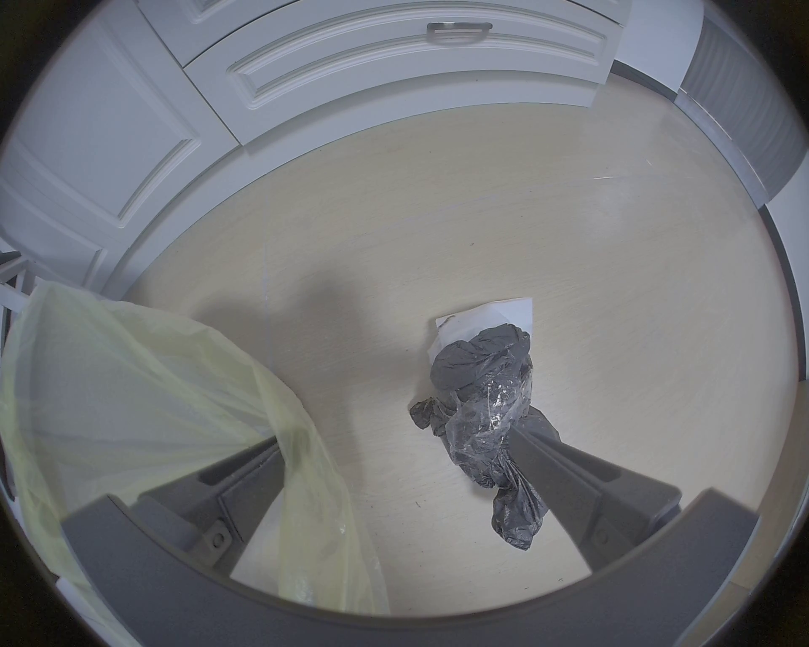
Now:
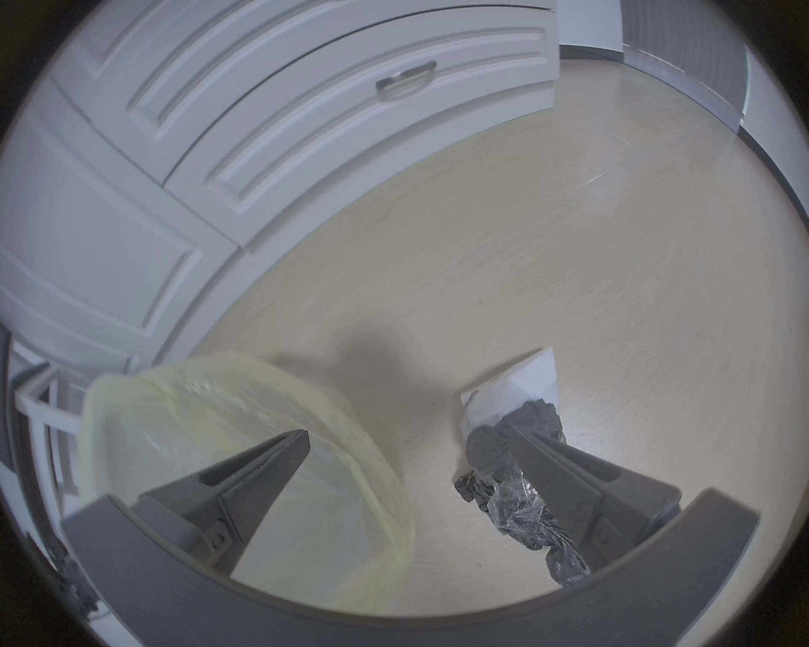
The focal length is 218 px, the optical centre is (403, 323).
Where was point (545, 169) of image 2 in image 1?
[563, 153]
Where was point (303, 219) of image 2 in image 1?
[313, 131]
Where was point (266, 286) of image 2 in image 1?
[256, 192]
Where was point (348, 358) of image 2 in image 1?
[327, 269]
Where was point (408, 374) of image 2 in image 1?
[385, 293]
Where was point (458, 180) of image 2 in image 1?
[478, 135]
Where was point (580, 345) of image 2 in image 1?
[557, 306]
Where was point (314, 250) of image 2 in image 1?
[316, 165]
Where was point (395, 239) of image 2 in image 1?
[402, 170]
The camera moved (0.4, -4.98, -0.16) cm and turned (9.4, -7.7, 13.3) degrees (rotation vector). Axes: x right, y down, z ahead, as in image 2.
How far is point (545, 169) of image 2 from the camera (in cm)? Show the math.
In image 1: (563, 153)
Lens distortion: too large to triangulate
Depth ≈ 27.8 cm
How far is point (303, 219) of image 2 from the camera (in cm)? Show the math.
In image 1: (313, 131)
Lens distortion: too large to triangulate
Depth ≈ 36.9 cm
